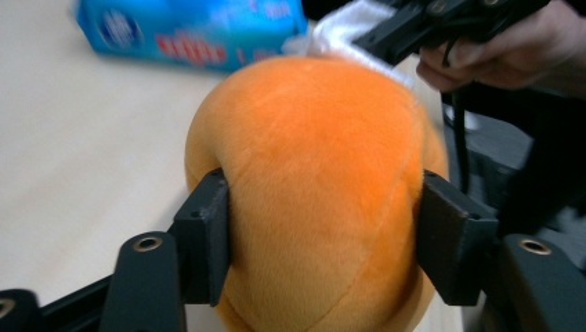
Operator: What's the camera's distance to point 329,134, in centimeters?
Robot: 8.0 cm.
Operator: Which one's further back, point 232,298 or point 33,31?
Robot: Point 33,31.
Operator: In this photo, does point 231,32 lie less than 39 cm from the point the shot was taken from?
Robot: Yes.
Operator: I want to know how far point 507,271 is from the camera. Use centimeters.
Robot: 6.0 cm.
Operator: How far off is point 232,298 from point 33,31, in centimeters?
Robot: 35.7 cm.
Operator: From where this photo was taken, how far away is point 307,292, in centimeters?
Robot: 7.5 cm.
